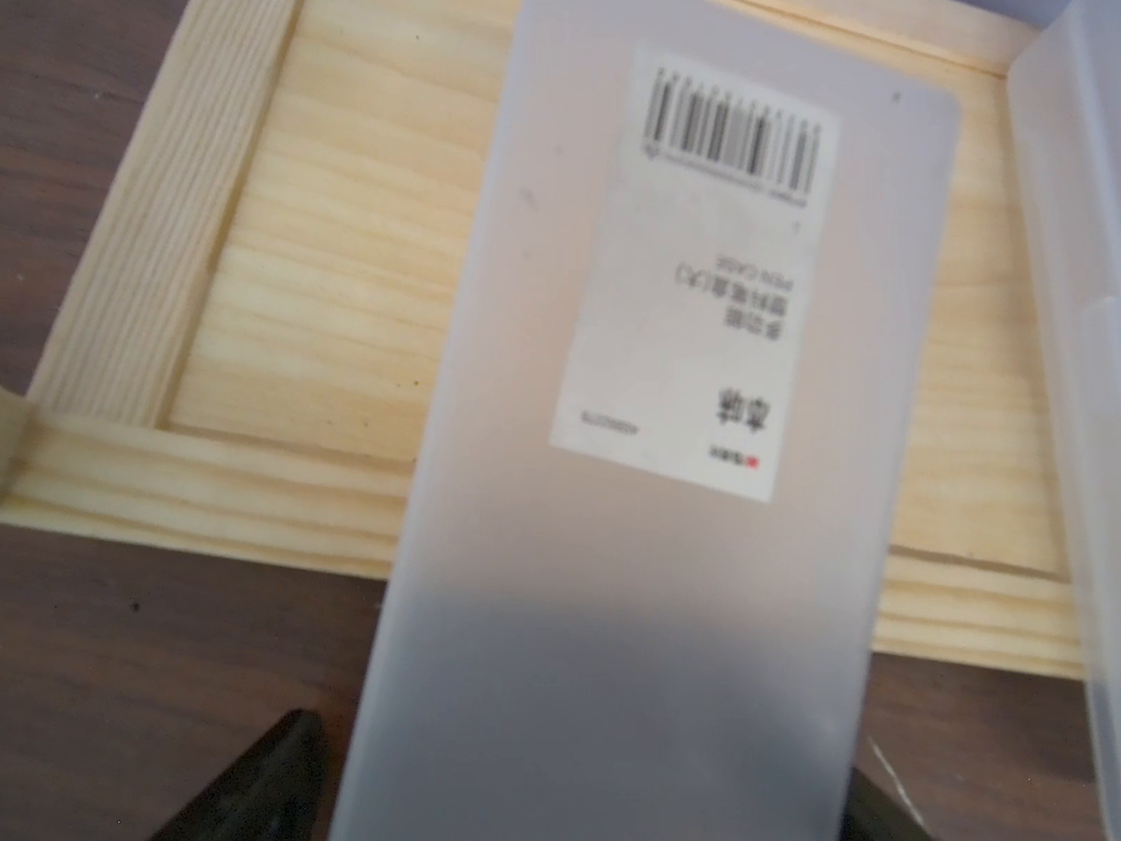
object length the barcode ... 28 mm
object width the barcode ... 12 mm
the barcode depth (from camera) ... 74 mm
